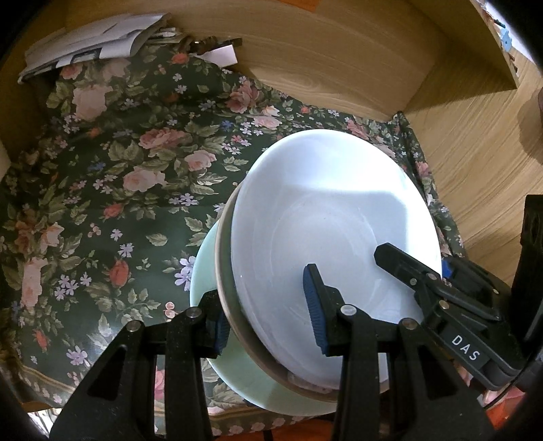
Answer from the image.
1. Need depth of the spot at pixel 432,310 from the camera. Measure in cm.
About 7.7 cm.
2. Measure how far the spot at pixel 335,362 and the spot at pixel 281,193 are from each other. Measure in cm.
About 9.9 cm.
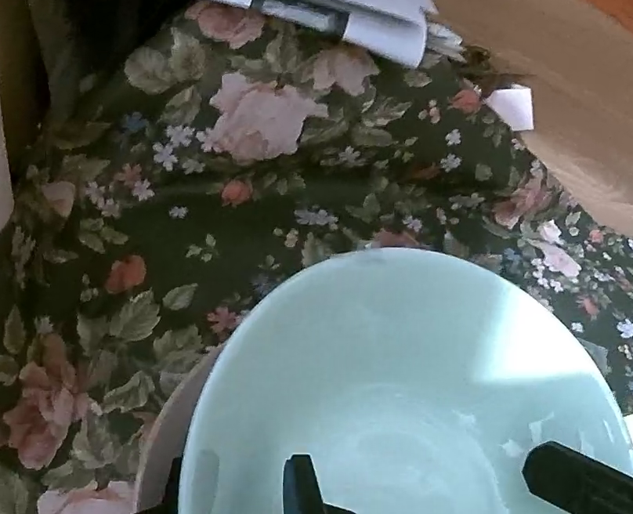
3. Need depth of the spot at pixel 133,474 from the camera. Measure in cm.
About 15.2 cm.
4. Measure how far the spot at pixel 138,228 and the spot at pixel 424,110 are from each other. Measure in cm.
About 17.8 cm.
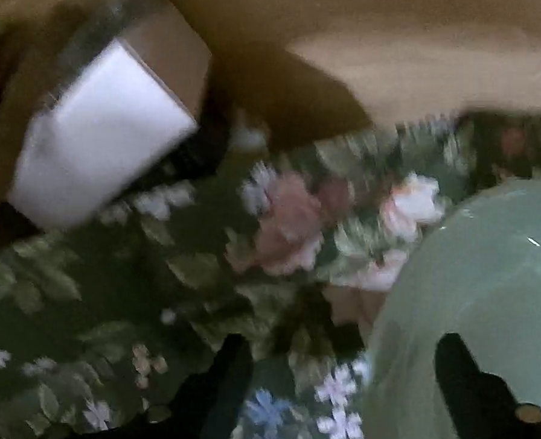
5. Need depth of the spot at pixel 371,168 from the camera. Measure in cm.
About 14.3 cm.
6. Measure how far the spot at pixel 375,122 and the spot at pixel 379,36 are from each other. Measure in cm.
About 5.7 cm.
